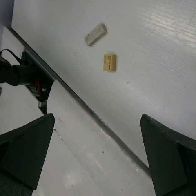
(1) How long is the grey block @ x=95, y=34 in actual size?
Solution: 55 millimeters
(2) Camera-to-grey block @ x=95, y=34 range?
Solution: 330 millimeters
